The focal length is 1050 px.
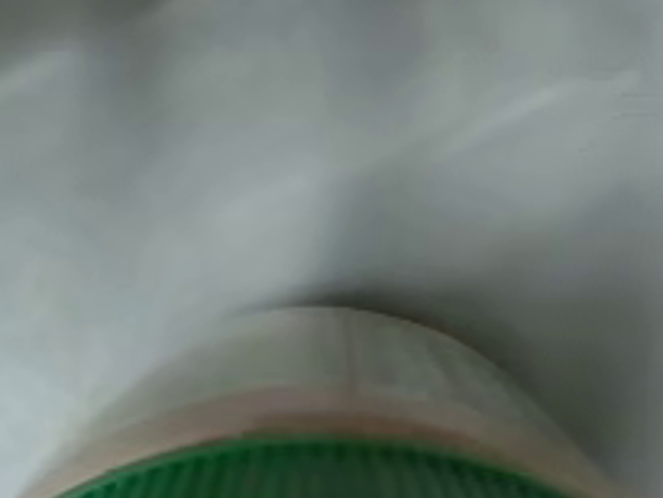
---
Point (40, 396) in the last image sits 0.127 m from the camera.
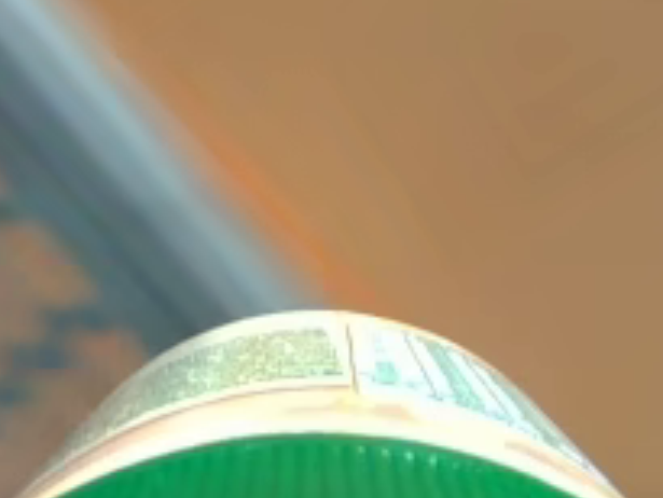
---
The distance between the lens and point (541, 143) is 0.616 m.
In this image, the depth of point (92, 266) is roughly 0.261 m.
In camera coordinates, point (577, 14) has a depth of 0.566 m.
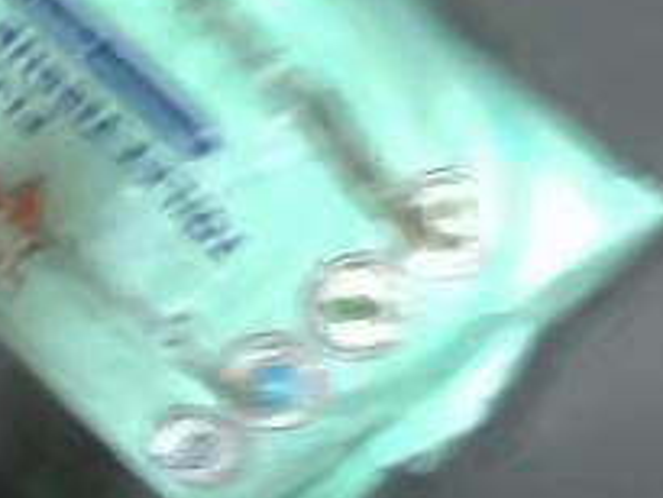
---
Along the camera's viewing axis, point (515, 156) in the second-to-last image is 0.628 m out.
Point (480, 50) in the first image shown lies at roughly 0.123 m from the camera.
